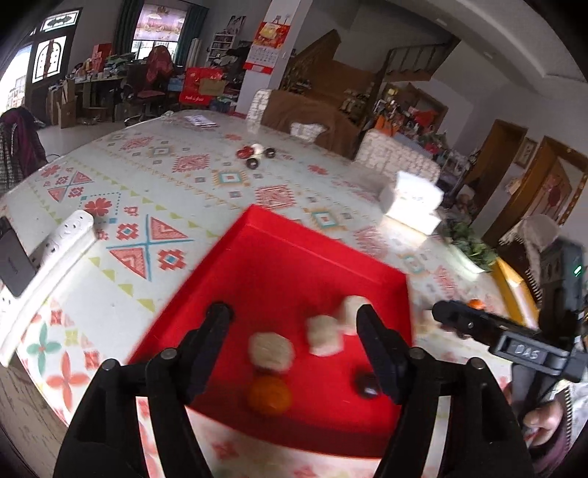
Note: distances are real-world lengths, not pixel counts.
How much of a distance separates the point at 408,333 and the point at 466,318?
9.5 cm

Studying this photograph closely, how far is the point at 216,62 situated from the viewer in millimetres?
1941

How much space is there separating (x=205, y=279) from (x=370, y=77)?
15.118 feet

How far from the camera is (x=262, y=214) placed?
280mm

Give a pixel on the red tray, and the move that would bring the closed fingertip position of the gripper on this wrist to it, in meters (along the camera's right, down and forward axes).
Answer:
(294, 250), offset (0.002, -0.031, 0.158)

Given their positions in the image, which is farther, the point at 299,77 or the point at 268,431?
the point at 299,77

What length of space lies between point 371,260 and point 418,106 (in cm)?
485.0

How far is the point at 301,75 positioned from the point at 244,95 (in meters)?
1.606

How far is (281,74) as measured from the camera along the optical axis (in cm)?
209.0

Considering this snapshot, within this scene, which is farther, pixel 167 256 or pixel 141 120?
pixel 141 120

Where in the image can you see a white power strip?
[55, 254]

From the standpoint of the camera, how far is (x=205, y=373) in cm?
7.4

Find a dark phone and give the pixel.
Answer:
[13, 257]

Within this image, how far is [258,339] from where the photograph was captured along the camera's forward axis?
168mm

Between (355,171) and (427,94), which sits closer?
(355,171)

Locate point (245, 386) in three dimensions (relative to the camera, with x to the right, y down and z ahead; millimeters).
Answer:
(-38, 111, 154)

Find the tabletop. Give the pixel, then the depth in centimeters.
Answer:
(154, 177), 31.4 centimeters

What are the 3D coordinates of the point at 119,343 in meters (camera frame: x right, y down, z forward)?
(-0.149, 0.082, 0.138)

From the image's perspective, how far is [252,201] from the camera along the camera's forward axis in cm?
34.5

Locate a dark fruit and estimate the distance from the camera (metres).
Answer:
(368, 386), 0.162 metres

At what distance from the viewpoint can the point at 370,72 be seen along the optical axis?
3.300 m

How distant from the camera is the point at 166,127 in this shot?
485mm
